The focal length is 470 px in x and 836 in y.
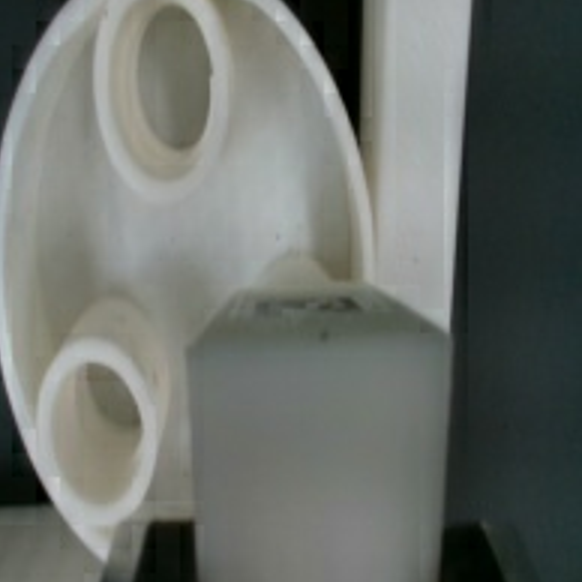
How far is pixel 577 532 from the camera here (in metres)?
0.180

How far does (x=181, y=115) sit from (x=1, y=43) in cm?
5.4

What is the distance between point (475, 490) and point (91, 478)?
132mm

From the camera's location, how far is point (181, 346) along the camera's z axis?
5.84 inches

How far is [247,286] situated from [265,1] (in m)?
0.051

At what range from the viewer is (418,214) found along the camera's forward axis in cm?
12.3

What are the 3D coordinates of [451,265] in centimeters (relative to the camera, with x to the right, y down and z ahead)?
(4.2, -0.4, 12.6)

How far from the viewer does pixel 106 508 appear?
134 mm

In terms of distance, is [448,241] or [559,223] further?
[559,223]

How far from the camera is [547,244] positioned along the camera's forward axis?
0.158 meters

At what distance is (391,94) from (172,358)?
3.14 inches

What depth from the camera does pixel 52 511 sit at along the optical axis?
16.6 centimetres

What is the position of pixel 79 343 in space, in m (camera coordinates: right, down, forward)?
(-0.057, 0.008, 0.126)

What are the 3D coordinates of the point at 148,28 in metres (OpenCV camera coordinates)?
(-0.040, -0.041, 0.132)

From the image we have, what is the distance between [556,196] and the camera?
0.508 feet

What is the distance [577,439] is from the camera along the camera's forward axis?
0.172m

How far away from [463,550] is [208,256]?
88 mm

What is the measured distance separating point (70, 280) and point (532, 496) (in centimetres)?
16.5

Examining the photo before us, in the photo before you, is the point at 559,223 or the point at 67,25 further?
the point at 559,223

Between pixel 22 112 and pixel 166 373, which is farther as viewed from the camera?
pixel 166 373

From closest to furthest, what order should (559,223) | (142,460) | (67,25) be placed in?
(67,25), (142,460), (559,223)

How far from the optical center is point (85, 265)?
14.3 cm

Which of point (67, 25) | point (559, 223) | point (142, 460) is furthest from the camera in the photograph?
point (559, 223)
